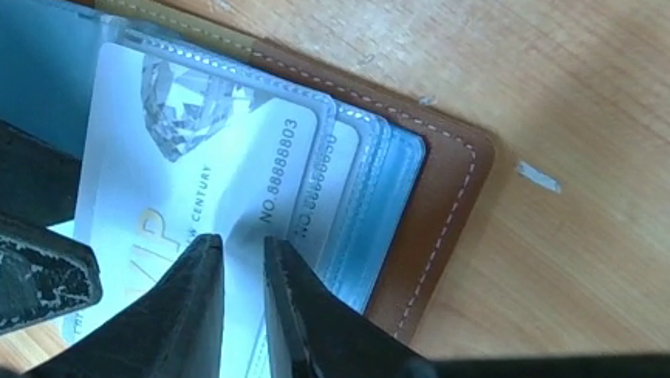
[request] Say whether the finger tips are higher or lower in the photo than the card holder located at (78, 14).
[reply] lower
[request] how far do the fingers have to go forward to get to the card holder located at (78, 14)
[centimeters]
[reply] 5
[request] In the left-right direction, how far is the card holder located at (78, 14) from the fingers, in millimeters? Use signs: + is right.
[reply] -36
